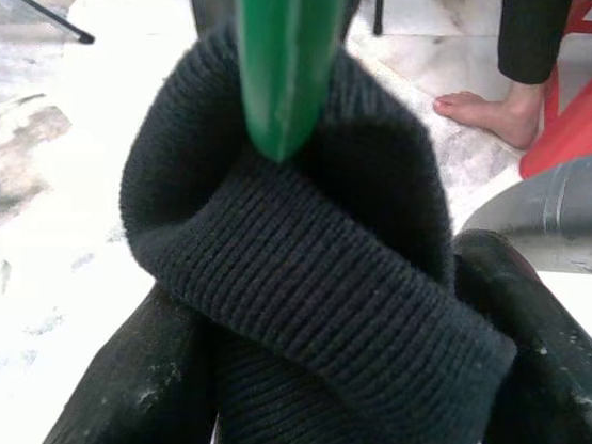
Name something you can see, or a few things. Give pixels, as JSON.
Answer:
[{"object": "green hanger", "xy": [283, 48]}]

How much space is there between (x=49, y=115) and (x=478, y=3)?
1.01 metres

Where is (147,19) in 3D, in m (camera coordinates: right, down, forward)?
(-0.364, -0.496, 1.061)

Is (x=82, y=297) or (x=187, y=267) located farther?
(x=82, y=297)

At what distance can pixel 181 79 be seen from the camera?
0.06m

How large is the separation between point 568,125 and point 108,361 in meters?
0.83

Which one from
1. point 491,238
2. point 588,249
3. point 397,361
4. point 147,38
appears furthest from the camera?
point 147,38

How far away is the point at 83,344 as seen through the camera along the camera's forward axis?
791 mm

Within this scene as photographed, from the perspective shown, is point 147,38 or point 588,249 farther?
point 147,38

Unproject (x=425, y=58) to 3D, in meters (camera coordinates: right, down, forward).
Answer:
(0.288, -0.365, 0.949)

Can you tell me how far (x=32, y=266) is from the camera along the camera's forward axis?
2.799 feet

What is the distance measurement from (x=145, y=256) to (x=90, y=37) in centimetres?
117.3

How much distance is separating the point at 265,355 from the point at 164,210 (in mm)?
28

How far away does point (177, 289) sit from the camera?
0.06 m

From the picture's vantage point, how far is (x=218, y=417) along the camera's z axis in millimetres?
71

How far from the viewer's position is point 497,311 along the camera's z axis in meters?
0.07

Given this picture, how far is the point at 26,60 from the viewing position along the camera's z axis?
3.419ft

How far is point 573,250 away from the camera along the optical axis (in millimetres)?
295
